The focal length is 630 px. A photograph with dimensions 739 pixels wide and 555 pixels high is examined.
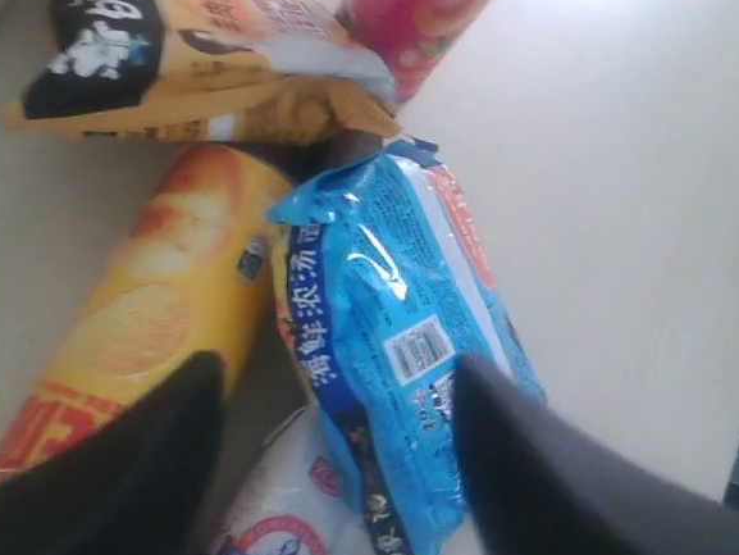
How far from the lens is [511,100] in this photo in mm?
418

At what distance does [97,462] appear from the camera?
77 mm

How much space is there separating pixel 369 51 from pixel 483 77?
0.473ft

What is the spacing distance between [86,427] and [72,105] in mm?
107

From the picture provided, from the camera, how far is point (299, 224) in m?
0.211

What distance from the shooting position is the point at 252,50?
0.242m

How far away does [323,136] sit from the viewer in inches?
11.30

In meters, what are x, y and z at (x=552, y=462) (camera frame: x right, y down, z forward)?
(0.023, 0.024, 0.083)

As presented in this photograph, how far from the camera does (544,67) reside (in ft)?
1.435

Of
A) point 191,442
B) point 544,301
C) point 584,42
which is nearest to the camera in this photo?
point 191,442

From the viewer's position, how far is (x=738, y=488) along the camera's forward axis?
1.292 feet

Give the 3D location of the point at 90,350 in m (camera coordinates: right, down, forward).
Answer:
(-0.099, 0.026, 0.223)

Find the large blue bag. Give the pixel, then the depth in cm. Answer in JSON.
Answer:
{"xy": [392, 313], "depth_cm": 23.1}

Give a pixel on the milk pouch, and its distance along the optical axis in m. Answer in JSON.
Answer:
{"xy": [283, 532], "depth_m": 0.240}

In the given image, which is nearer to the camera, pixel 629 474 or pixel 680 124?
pixel 629 474

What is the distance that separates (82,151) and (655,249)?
13.88 inches

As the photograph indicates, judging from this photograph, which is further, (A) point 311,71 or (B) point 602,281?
(B) point 602,281

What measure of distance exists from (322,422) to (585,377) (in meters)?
0.205

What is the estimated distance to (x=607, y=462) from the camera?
0.084 meters
